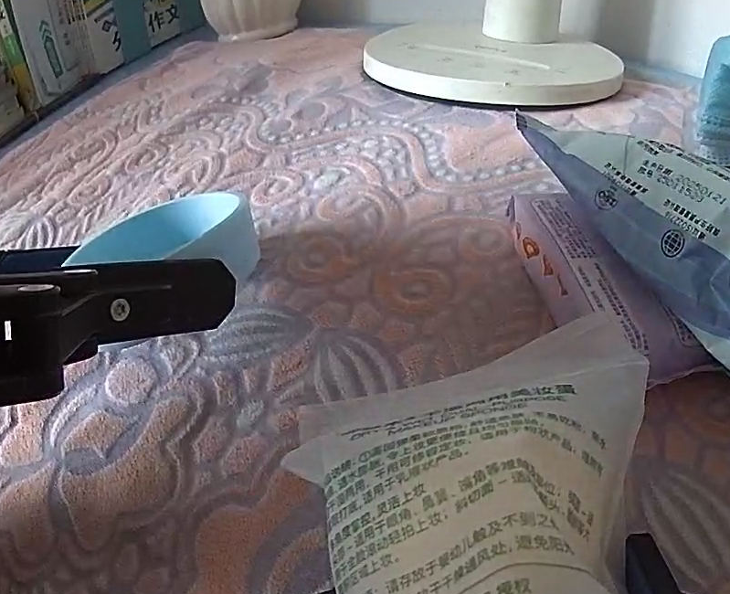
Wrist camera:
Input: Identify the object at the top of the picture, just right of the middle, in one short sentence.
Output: It is a round off-white base with a post, like that of a desk lamp.
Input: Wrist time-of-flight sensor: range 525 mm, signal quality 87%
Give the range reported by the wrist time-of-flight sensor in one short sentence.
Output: The sensor reports a range of 525 mm.
Input: Is the translucent white printed pouch at (488, 544) further away from the camera than the blue-white wipes pack at (707, 260)? (yes/no)
Output: no
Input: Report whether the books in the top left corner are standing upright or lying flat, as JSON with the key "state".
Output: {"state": "upright"}
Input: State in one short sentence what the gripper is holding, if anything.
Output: The gripper doesn't appear to be holding anything.
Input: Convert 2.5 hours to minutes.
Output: 150 minutes
